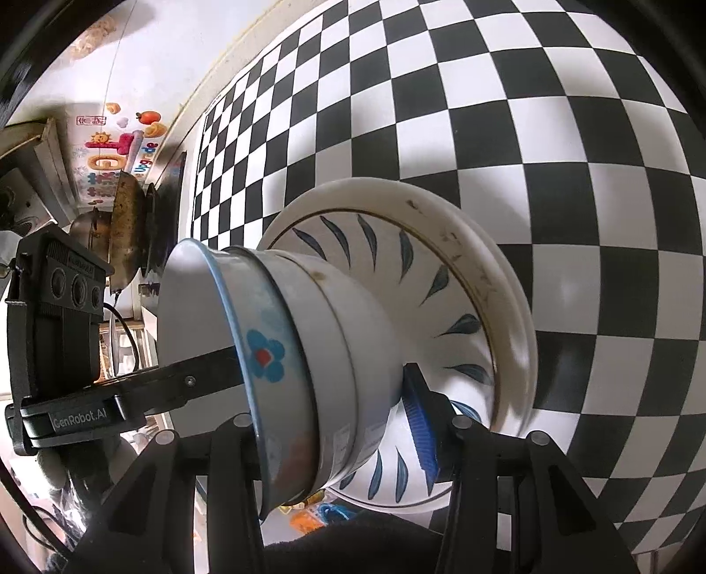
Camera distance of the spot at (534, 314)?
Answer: It's 12.0 cm away.
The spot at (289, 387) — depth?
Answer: The depth is 7.1 cm.
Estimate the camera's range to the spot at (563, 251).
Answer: The camera is 10.7 cm from the spot at (563, 251).
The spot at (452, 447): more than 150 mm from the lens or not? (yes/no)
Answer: no
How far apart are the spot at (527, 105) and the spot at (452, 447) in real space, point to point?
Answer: The distance is about 17.5 cm.
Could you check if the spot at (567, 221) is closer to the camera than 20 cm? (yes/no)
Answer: yes
